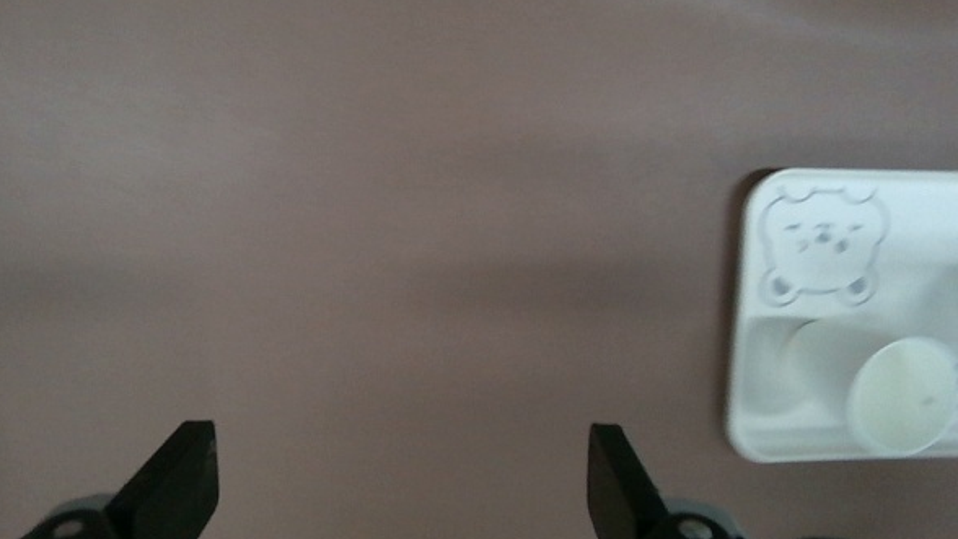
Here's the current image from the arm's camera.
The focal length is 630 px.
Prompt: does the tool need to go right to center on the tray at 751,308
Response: yes

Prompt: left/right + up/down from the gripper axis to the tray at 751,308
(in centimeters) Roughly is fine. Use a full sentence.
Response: In the gripper frame, pointing the fingers straight at the tray at 751,308 calls for a shift of 24 centimeters right and 3 centimeters down.

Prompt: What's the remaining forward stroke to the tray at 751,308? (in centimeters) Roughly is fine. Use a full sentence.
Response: Projected onto the approach axis, the distance from the fingertips to the tray at 751,308 comes to 30 centimeters.

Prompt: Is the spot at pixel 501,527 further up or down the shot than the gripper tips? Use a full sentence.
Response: In the shot, the spot at pixel 501,527 appears further down.

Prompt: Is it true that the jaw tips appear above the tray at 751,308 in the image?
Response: No.

